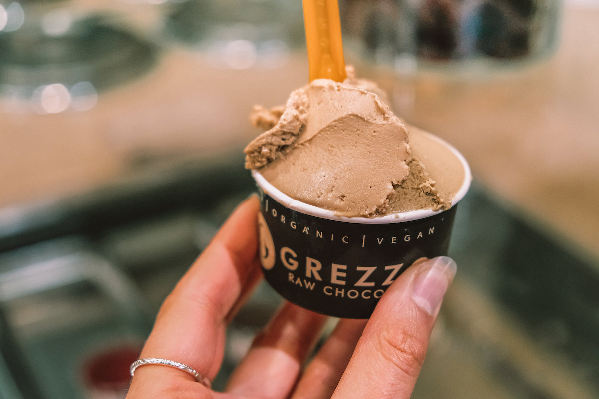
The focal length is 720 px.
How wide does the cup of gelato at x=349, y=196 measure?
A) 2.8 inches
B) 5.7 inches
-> A
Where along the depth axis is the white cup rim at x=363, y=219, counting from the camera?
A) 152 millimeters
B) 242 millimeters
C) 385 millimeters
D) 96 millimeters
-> B
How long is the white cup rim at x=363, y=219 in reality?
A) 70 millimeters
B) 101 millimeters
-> A
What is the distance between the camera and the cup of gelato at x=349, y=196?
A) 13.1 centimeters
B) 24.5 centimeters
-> B
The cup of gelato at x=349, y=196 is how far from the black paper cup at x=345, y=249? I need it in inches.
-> 0.7 inches
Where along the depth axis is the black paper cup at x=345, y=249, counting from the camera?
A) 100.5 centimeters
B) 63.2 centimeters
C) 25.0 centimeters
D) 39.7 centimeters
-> C
